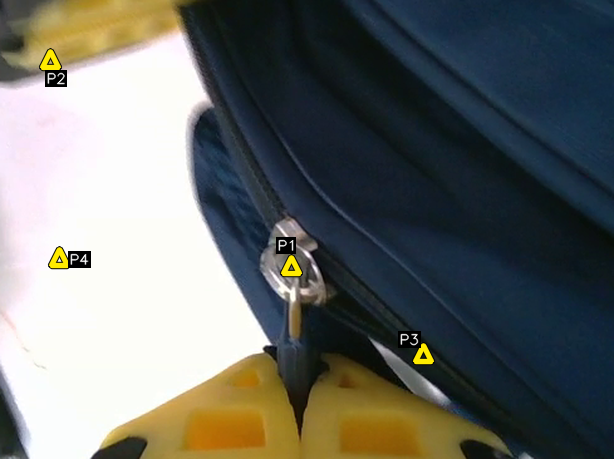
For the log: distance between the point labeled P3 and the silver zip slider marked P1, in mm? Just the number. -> 25
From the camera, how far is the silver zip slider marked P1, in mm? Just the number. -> 82
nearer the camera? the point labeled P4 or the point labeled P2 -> point labeled P2
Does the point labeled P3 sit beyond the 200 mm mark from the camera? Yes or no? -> no
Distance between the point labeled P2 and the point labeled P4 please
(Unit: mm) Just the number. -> 155
